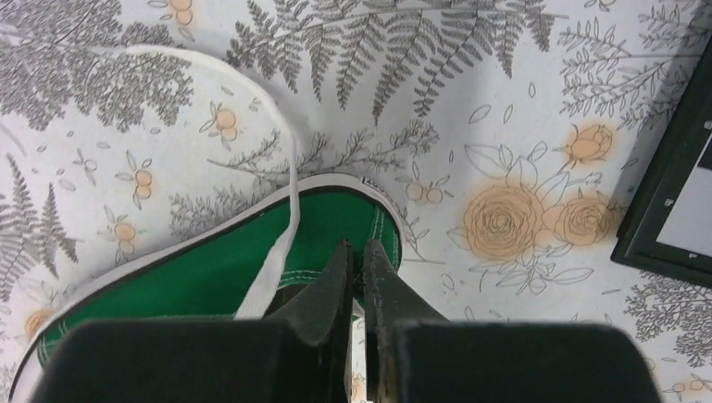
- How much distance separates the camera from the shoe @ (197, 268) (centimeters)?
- 20 cm, roughly.
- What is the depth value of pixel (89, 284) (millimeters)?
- The depth is 244 mm.
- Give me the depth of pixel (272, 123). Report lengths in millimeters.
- Pixel (272, 123) sits about 207 mm away.
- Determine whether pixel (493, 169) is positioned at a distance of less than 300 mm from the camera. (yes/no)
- yes
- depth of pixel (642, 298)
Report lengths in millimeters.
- 210 mm.
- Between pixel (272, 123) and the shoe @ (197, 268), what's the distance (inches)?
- That's roughly 3 in.
